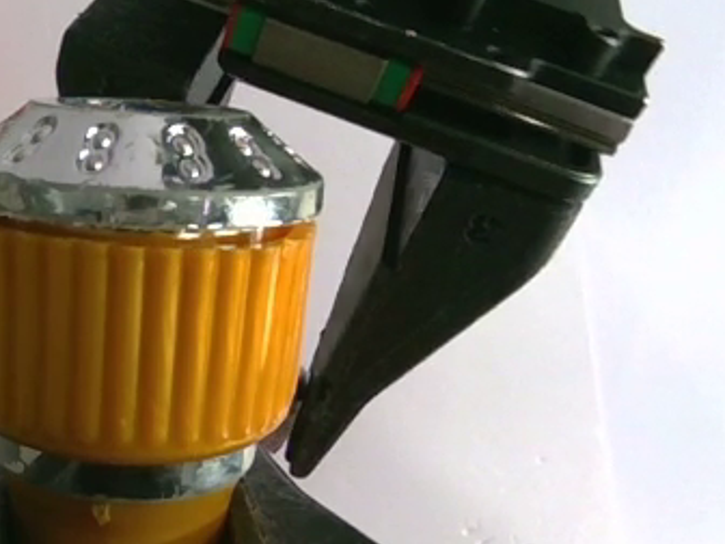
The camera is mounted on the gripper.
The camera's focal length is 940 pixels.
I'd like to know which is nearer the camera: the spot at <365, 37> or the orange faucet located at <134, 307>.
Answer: The orange faucet located at <134, 307>
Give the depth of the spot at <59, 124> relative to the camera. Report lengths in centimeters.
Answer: ~8.5 centimeters
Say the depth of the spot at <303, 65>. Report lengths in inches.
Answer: ~5.7 inches
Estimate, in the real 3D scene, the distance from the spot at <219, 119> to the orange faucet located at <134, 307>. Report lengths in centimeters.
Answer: ~2.1 centimeters
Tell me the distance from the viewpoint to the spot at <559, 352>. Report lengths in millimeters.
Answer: ~807 millimeters
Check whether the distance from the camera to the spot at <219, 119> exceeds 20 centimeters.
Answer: No
